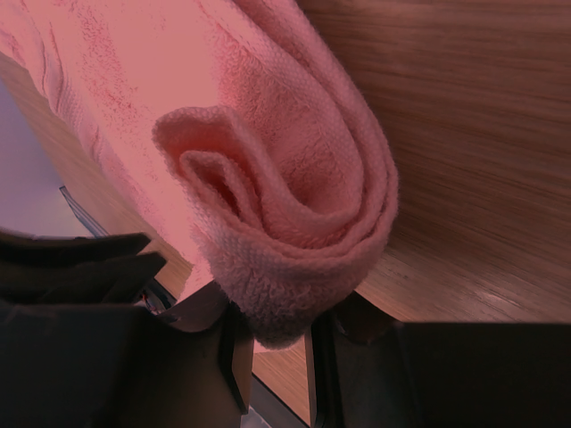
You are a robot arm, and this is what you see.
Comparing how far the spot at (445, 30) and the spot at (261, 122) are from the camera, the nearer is the spot at (445, 30).
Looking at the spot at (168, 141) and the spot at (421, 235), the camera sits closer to the spot at (168, 141).
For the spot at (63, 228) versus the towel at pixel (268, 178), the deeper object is the spot at (63, 228).
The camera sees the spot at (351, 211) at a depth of 89 millimeters.
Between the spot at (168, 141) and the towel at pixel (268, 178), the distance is 28 millimeters.
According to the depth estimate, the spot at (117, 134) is 185 millimeters from the camera.
